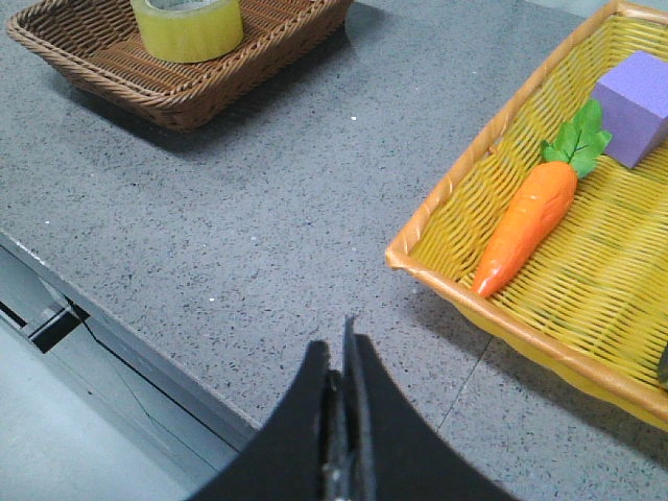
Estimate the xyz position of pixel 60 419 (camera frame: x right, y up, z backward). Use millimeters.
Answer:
(-577, -385, -1105)

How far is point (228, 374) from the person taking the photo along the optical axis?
13.11 inches

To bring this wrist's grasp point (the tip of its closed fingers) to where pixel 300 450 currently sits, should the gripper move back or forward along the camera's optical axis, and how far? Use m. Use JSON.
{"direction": "back", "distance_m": 0.045}

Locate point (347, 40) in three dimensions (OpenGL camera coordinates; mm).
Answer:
(19, 234, -610)

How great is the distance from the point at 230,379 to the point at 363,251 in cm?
13.9

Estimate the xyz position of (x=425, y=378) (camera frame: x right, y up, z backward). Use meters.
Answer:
(0.061, -0.090, -0.330)

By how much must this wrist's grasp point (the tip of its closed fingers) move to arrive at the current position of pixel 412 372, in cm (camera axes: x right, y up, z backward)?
(5.0, -5.5, -21.7)

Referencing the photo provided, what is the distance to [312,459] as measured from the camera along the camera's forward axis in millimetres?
69

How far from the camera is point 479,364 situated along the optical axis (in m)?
0.34

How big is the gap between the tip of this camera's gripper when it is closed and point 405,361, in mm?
231

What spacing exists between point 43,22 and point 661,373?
2.009ft

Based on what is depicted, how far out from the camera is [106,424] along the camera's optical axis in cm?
109.4

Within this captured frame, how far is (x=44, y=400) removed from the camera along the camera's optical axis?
44.48 inches

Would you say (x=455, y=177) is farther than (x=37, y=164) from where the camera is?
No

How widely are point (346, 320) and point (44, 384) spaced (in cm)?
106.1

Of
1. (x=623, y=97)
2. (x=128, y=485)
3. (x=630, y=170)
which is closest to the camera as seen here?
(x=623, y=97)

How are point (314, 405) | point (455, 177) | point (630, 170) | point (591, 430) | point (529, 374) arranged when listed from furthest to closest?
point (630, 170) → point (455, 177) → point (529, 374) → point (591, 430) → point (314, 405)

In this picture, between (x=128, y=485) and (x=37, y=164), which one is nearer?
(x=37, y=164)

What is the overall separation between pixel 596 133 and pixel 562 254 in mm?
100

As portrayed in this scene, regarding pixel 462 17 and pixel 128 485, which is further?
pixel 128 485

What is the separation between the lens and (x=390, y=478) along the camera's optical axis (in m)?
0.06

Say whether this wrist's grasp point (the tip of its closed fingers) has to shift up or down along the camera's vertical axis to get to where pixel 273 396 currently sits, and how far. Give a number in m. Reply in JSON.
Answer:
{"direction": "down", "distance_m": 0.067}

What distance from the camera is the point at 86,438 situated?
42.45 inches

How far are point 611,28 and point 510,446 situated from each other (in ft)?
1.30

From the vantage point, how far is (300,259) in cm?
39.5

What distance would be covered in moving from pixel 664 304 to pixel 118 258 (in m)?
0.40

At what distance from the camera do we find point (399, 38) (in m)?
0.61
